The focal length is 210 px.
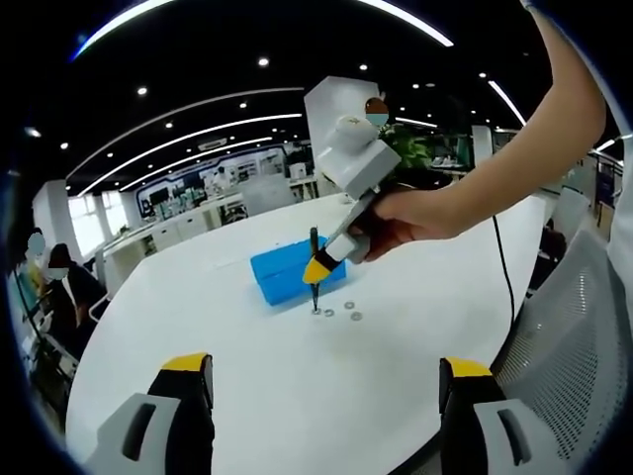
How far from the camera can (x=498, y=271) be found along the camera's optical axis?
1.009 ft

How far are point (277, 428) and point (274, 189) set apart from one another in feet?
6.212

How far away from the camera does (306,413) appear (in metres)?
0.166

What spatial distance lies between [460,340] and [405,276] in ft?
0.555

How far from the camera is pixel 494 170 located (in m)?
0.133

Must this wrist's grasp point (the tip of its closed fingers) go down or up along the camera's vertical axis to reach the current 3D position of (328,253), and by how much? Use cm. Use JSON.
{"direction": "up", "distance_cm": 6.2}

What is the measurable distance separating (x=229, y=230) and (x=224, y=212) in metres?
3.845

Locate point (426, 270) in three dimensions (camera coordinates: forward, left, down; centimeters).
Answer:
(36.5, -18.7, 2.6)

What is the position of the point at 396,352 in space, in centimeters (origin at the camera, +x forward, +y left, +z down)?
(22.0, -8.0, 11.4)

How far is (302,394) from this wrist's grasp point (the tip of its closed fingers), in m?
0.119

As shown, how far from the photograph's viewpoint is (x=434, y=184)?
202mm

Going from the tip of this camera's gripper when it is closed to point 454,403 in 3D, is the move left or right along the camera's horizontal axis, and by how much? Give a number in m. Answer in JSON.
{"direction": "right", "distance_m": 0.047}

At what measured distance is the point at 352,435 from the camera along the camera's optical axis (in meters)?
0.138

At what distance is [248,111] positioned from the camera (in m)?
3.405

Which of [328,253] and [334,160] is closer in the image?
[334,160]

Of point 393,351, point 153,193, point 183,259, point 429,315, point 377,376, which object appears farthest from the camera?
point 153,193

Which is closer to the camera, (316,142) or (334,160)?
(334,160)

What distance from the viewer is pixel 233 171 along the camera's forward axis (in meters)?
4.338

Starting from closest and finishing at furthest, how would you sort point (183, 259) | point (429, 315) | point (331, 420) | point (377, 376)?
1. point (331, 420)
2. point (377, 376)
3. point (429, 315)
4. point (183, 259)

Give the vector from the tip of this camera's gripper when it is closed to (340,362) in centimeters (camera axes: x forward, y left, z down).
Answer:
(10.6, -1.1, 6.5)

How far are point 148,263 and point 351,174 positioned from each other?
3.314 feet

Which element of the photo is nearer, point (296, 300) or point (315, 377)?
point (315, 377)

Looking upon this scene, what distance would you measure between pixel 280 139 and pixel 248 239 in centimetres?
481.8

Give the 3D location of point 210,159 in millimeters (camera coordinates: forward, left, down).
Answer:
(4038, 2850, -2337)

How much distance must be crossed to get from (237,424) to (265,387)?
58 mm

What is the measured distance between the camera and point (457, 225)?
0.172 meters

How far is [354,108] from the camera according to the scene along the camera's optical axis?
2602mm
